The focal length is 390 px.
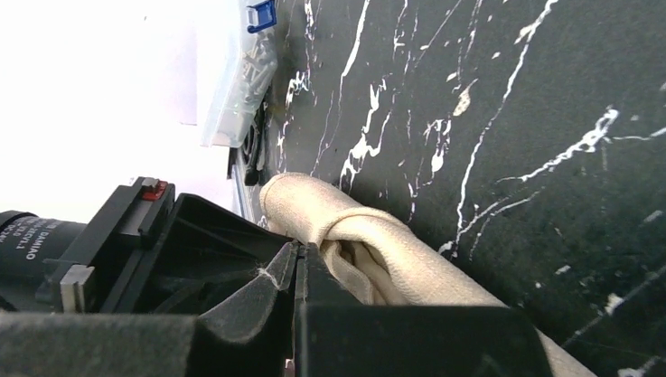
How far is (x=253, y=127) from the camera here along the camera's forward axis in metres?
0.450

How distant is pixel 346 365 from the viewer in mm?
30

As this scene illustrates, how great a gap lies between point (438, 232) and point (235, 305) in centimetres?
8.0

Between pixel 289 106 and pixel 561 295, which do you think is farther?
pixel 289 106

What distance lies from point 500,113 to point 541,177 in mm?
23

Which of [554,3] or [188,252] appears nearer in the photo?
[554,3]

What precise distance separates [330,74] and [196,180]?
19.65 inches

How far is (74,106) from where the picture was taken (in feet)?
1.740

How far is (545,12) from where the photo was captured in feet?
0.322

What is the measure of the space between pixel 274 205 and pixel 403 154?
77mm

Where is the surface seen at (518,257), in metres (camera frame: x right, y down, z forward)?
(0.049, 0.018, 0.105)

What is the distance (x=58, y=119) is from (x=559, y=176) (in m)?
0.631

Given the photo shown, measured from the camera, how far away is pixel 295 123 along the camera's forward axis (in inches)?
12.17

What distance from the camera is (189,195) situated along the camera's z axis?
0.201 metres

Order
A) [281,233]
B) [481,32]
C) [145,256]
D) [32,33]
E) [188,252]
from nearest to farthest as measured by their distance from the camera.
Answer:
[481,32] < [145,256] < [188,252] < [281,233] < [32,33]

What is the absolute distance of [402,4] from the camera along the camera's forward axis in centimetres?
16.0

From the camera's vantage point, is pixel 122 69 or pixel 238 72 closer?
pixel 238 72

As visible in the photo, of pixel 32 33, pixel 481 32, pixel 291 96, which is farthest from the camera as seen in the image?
pixel 32 33

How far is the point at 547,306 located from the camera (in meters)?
0.097

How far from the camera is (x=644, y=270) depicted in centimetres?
7.7

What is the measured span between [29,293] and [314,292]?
117mm

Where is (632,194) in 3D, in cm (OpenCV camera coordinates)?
(5.9, 0.1, 7.9)

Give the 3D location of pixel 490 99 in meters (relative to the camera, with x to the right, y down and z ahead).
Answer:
(0.045, -0.025, 0.115)
